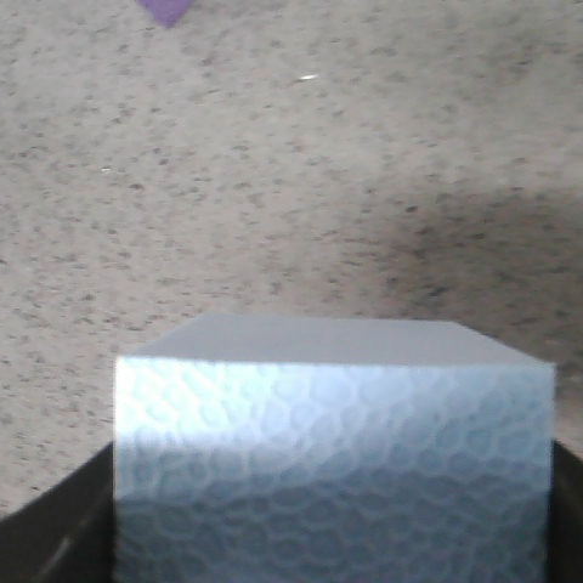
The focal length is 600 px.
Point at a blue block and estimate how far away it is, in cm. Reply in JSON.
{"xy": [294, 450], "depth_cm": 8.6}
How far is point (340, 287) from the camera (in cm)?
23.0
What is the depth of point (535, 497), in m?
0.08
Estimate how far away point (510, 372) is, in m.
0.09
